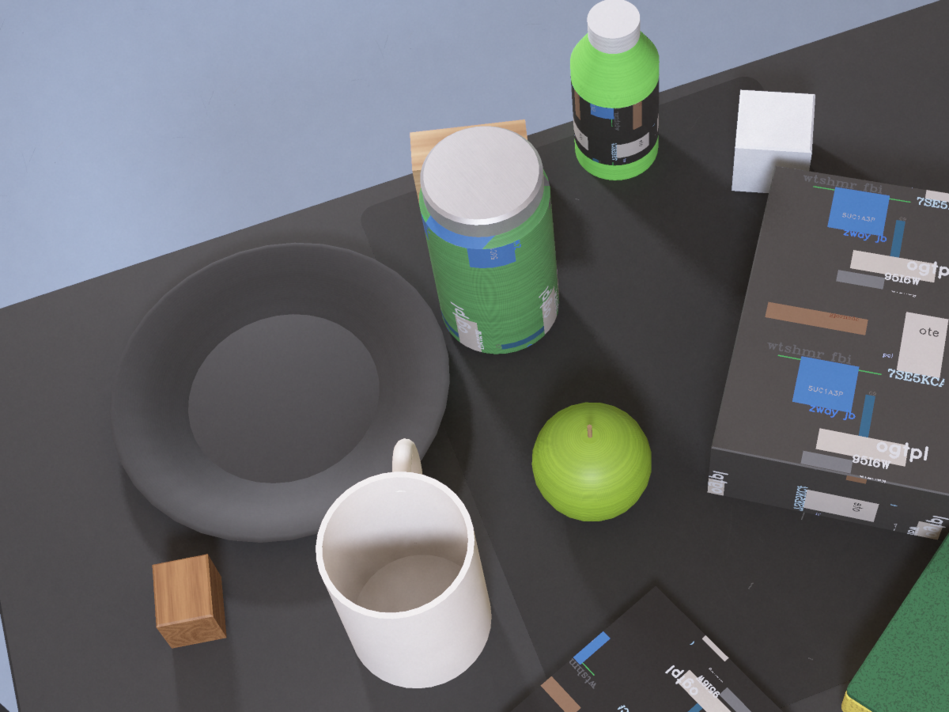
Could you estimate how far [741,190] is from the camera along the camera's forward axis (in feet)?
3.144

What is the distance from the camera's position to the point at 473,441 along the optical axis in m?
0.889

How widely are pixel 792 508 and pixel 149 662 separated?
35.8 cm

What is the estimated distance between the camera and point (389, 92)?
2.148 metres

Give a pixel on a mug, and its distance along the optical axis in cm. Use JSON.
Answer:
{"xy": [405, 568], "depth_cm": 84.8}

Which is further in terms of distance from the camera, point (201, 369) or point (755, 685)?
point (201, 369)

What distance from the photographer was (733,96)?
1.000 m

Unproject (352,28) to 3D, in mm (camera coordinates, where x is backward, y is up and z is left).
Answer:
(-2216, 466, 174)

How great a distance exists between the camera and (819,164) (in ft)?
3.170

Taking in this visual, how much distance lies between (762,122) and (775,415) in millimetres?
205

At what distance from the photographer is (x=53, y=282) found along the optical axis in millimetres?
2036

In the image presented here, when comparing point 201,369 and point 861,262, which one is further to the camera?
point 201,369

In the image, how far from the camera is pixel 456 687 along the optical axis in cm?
81.5

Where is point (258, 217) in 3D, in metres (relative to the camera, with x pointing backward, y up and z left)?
(-2.059, 0.184, 0.285)

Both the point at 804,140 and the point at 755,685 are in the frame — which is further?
the point at 804,140

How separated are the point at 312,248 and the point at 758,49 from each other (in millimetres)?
1325

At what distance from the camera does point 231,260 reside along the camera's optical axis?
0.948m

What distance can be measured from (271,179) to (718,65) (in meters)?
0.626
